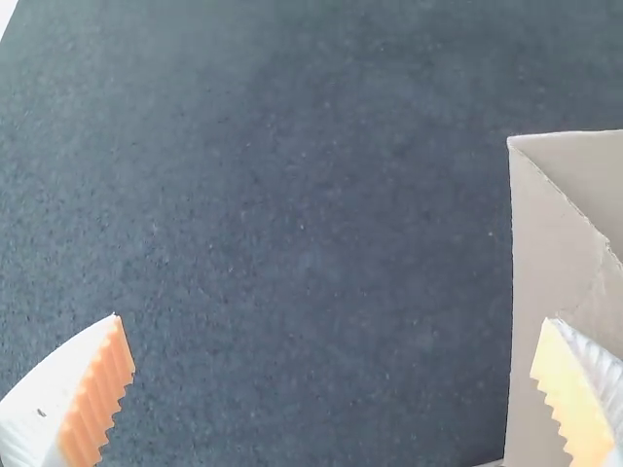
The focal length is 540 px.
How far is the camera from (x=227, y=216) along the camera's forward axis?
0.34m

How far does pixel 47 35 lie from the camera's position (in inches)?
17.95

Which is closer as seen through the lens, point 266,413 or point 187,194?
point 266,413

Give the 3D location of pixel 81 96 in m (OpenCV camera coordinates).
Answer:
(-0.222, -0.128, 0.404)

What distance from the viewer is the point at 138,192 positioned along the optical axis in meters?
0.35

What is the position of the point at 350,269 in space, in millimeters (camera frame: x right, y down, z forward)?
(9, 16, 322)

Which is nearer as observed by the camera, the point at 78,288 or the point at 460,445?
the point at 460,445

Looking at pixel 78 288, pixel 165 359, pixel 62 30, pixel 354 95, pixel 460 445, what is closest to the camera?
pixel 460 445

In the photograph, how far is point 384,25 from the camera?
417mm

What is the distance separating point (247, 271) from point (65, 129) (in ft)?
0.71

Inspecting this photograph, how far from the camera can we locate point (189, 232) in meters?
0.34

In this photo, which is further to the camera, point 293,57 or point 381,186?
point 293,57

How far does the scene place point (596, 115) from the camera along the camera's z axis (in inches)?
14.50

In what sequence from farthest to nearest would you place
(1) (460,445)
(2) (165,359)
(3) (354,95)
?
(3) (354,95), (2) (165,359), (1) (460,445)

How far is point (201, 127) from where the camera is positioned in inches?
14.81

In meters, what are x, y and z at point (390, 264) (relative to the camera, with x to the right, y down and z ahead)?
(0.033, 0.013, 0.322)

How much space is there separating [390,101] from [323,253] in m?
0.13

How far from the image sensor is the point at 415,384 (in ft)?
0.95

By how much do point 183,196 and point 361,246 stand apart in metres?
0.13

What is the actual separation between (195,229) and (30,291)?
0.14m

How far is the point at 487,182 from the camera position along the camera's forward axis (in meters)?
0.34

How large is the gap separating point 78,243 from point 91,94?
147 millimetres

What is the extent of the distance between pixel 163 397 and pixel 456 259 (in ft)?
0.64
